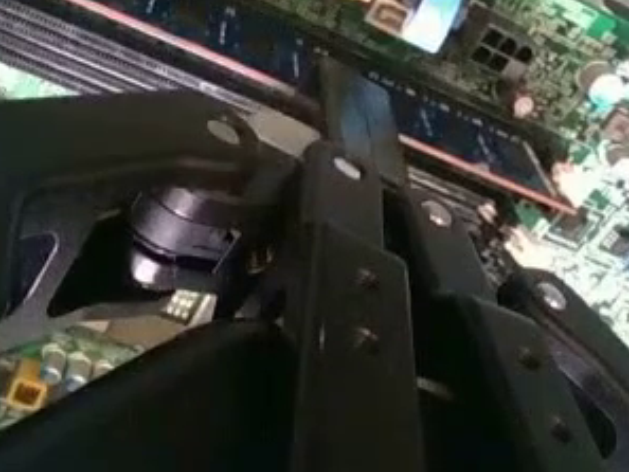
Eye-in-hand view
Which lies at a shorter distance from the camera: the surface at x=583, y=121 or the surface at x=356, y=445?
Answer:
The surface at x=356, y=445.
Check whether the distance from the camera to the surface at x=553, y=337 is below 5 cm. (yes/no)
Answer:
No.
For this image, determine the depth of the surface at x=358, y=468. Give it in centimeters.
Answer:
7.0 cm.
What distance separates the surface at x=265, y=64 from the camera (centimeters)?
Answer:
16.8 cm.
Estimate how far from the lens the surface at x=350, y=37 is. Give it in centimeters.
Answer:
18.3 cm.
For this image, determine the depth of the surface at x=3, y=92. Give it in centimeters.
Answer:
19.0 cm.
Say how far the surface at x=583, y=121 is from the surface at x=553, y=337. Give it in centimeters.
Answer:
10.3 cm.
